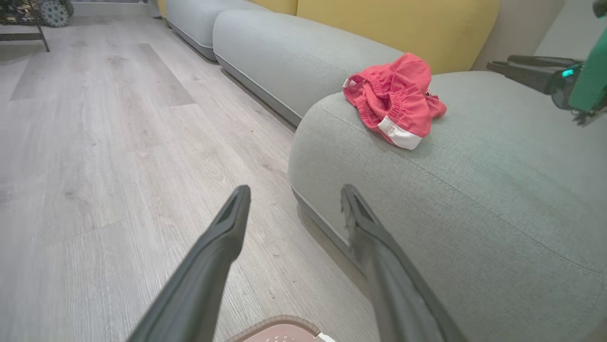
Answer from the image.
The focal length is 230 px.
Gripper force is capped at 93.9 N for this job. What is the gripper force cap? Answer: The gripper force is capped at 93.9 N.
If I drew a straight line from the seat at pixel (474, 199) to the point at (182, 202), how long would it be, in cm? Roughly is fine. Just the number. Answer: 68
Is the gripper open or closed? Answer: Open.
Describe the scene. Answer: A long grey sofa with yellow back cushions stands on a light wood-look floor, with a crumpled red piece of clothing on its near end. Two dark gripper fingers reach in from the bottom, and part of a pinkish basket or container shows at the bottom edge. Another dark device with a green part is at the right, and a wheeled object is in the far left corner.
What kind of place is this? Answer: An indoor room, like a living room.
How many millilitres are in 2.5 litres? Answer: There are 2500 millilitres in 2.5 litres.
